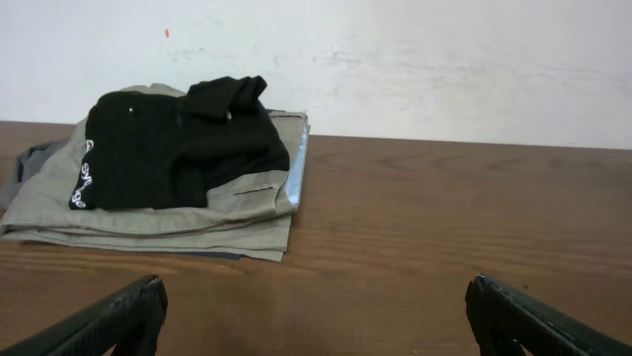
Prompt: Is the clothes at <169, 148> located at the right of the gripper, in this picture?
Response: No.

Prompt: How much lateral travel brings the tool tip in line with the khaki garment at <148, 222> in millimetres? Leave out the unit. Use signs: + is right.
Response: -166

Prompt: What distance along the pointing axis separates the jaws from the khaki garment at <148, 222> in millimetres? Leave out the unit.
Response: 189

Prompt: please estimate depth for the clothes at <169, 148>
(in millimetres) Leave out the unit.
Response: 334

